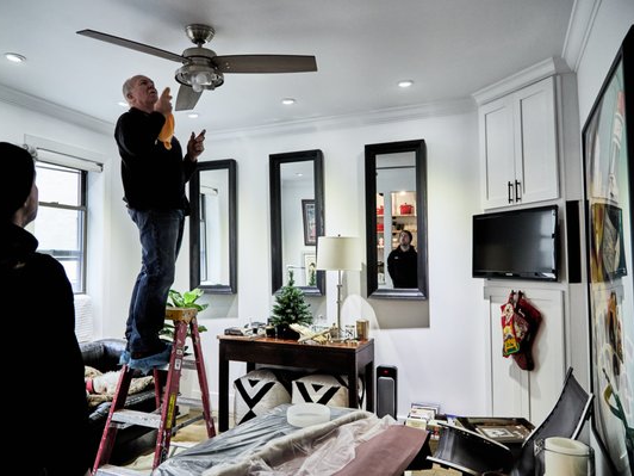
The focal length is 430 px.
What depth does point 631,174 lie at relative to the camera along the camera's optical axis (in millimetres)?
1233

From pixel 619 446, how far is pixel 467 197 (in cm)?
242

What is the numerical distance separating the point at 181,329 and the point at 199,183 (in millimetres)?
2441

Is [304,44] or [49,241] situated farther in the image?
[49,241]

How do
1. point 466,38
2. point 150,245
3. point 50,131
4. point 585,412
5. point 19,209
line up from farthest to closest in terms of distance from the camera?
point 50,131
point 466,38
point 150,245
point 585,412
point 19,209

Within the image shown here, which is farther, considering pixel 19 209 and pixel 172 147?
pixel 172 147

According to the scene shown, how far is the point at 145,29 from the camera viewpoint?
2407mm

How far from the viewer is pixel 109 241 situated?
13.5 ft

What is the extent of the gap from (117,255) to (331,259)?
220 centimetres

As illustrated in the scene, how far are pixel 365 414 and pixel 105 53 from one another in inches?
102

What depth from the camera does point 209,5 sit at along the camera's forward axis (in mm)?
2176

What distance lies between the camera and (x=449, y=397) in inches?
142

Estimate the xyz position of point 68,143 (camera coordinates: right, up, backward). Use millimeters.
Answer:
(-2199, 833, -3768)

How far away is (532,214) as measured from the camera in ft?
9.84

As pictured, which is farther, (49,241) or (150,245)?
(49,241)

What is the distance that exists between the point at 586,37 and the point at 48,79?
3.46 metres

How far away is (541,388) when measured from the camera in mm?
2953

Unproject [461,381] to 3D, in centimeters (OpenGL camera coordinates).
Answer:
(119, -117, -357)

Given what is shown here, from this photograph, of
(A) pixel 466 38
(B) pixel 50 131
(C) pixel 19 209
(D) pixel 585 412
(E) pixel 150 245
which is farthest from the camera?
(B) pixel 50 131

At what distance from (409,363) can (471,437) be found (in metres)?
1.77

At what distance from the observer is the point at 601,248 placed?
70.0 inches

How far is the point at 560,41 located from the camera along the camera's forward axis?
2609 mm

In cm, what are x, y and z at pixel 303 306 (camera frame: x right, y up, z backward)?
(-12, -58, -371)
